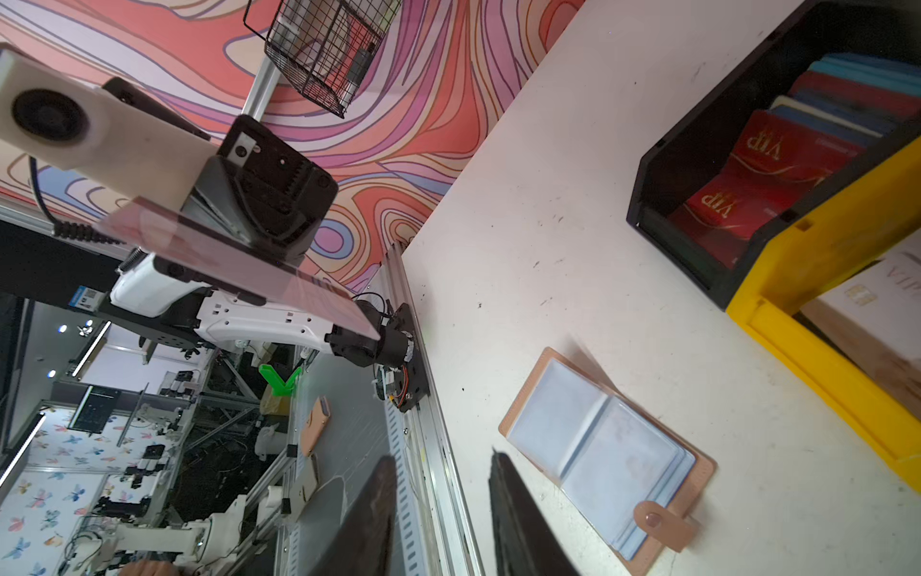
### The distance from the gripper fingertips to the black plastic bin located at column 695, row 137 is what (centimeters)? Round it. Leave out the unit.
33

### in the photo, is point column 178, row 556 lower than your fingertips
yes

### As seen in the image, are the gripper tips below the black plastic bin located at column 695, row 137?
yes

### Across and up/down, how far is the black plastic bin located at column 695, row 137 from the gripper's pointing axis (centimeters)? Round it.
right 22, up 7

